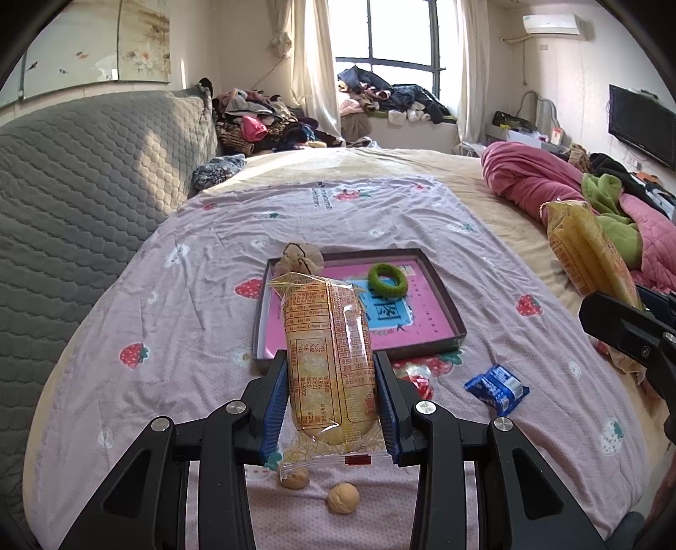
<question>Depth to the spot at pixel (448, 379), please. Answer in cm. No need to be exact.</question>
<answer>31</answer>
<question>Is the spot at pixel (208, 200) farther from the camera than the spot at pixel (331, 284), or is it the other way around?</question>
<answer>spot at pixel (208, 200)</answer>
<question>Of the spot at pixel (162, 100) and the spot at pixel (410, 467), which sits deeper in the scene?</question>
<answer>spot at pixel (162, 100)</answer>
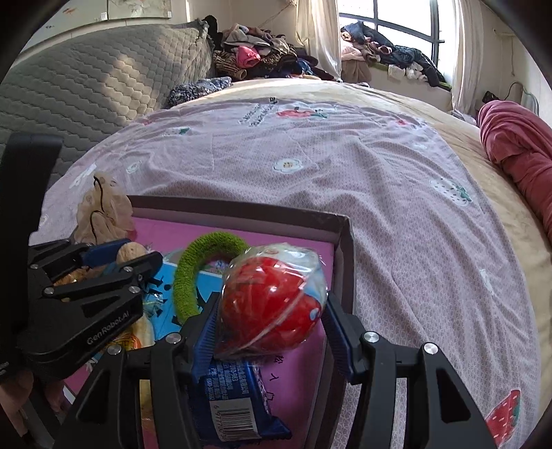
<question>Depth to the spot at pixel (228, 163), please. Answer in cm. No need to be exact.</question>
<answer>26</answer>
<question>Is the spot at pixel (114, 113) farther from the camera than the spot at pixel (190, 141), or is it the other way around?</question>
<answer>spot at pixel (114, 113)</answer>
<question>Of the spot at pixel (307, 112) and the spot at pixel (330, 277), which sits deeper in the scene?</question>
<answer>spot at pixel (307, 112)</answer>
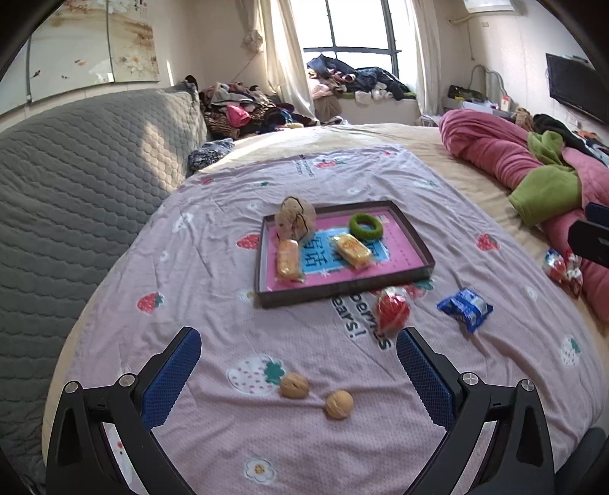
<question>Depth to the spot at pixel (265, 185), please. Answer in cm. No need to be exact.</question>
<answer>71</answer>
<question>Is the spot at pixel (321, 100) farther from the camera than the spot at pixel (341, 320), or is it the other way around?</question>
<answer>spot at pixel (321, 100)</answer>
<question>Of the spot at pixel (186, 412) and the spot at pixel (257, 332), which sits deeper in the scene?</question>
<answer>spot at pixel (257, 332)</answer>
